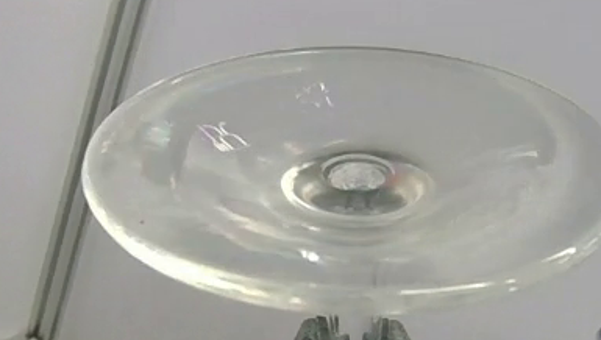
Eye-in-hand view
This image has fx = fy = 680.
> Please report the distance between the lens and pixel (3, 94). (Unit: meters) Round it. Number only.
0.74
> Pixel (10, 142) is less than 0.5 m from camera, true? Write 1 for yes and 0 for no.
0
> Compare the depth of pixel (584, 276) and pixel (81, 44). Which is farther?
pixel (81, 44)
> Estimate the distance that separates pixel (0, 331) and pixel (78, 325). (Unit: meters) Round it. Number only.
0.09
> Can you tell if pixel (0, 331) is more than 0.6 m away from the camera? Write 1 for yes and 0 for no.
1
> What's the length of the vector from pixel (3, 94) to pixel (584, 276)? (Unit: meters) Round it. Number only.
0.61
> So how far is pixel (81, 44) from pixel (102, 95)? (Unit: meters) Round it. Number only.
0.06
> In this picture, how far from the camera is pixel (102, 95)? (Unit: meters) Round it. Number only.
0.84
